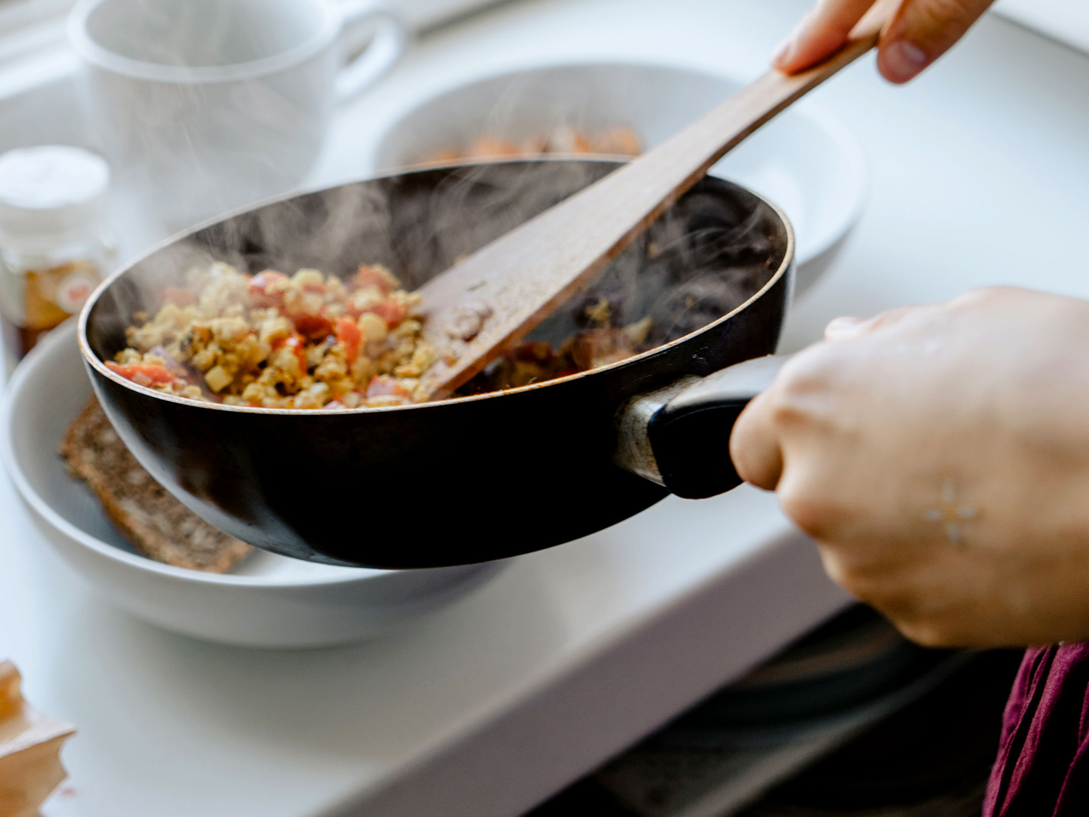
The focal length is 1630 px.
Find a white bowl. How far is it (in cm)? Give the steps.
Pixel: (655, 114)
Opposite edges: (415, 106), (865, 179)
Size in the image = √((865 - 415)² + (179 - 106)²) = 456 px
Physical size ≈ 20.4 cm
Depth = focal length × physical size / size in the image = 1630 × 20.4 / 456 = 72.9 cm
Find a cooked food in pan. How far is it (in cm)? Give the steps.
Pixel: (334, 341)
Opposite edges: (130, 341), (644, 345)
Size in the image = √((644 - 130)² + (345 - 341)²) = 514 px
Physical size ≈ 16.8 cm
Depth = focal length × physical size / size in the image = 1630 × 16.8 / 514 = 53.3 cm
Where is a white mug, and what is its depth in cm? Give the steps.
Pixel: (221, 79)
Opposite edges: (92, 123), (403, 18)
Size in the image = √((403 - 92)² + (123 - 18)²) = 328 px
Physical size ≈ 13.9 cm
Depth = focal length × physical size / size in the image = 1630 × 13.9 / 328 = 69.1 cm
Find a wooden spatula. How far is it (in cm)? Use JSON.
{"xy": [611, 211], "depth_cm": 53.2}
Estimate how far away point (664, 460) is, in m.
0.43
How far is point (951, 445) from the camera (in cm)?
36.8
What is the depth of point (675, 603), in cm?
56.3
